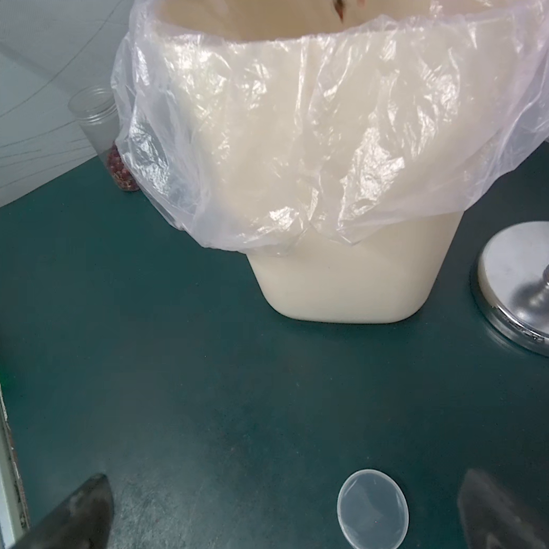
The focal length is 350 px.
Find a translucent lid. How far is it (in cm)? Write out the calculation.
Pixel: (371, 499)
Opposite edges: (340, 525), (405, 500)
Size in the image = √((405 - 340)² + (525 - 500)²) = 70 px
Real size ≈ 5.6 cm
Depth = focal length · real size / size in the image = 350 · 5.6 / 70 = 28.0 cm
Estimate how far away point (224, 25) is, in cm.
24.9
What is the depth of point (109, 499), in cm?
10.2
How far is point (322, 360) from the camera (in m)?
0.366
